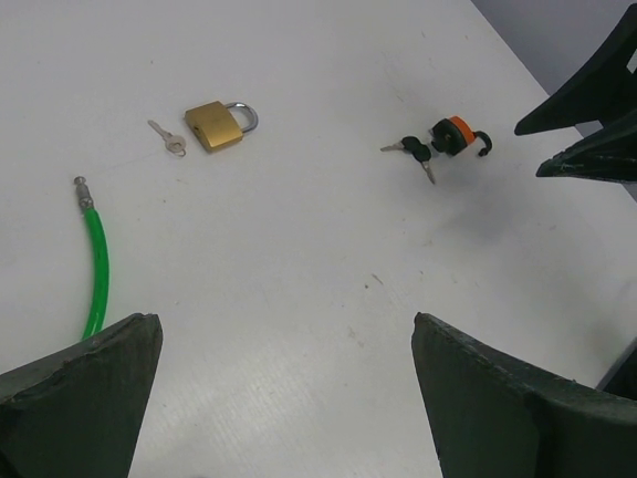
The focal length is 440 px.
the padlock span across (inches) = 2
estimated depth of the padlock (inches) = 17
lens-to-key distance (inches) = 17
